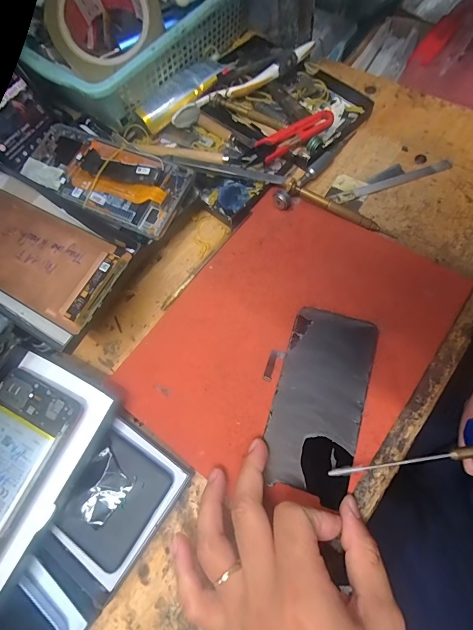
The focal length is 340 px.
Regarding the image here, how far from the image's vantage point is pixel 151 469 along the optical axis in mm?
258

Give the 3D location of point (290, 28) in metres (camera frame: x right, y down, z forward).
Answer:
(0.059, -0.311, 0.365)

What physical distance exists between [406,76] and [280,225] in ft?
0.93

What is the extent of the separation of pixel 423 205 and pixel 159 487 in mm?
338

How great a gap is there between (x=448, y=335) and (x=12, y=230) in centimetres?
36.7

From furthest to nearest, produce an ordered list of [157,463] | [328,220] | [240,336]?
[328,220]
[240,336]
[157,463]

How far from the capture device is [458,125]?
34.0cm

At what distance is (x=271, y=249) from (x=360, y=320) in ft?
0.34

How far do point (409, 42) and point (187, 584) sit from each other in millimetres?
713

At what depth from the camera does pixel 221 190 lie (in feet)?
1.12

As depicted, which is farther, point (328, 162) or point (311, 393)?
point (328, 162)

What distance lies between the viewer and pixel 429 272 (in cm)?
29.0

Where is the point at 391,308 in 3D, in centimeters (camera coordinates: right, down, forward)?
(12.9, -0.5, 28.0)

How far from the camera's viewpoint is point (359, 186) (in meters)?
0.33

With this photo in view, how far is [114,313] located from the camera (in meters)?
0.32

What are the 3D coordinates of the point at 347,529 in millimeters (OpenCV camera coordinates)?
(72, 139, 217)

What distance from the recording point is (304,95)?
0.37 meters

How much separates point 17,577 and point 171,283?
0.25 m

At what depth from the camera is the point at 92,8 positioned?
1.168 ft

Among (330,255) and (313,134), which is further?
(313,134)

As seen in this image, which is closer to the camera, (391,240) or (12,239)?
(12,239)

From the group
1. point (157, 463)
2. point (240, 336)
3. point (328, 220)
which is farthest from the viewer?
point (328, 220)

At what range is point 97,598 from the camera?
0.755ft
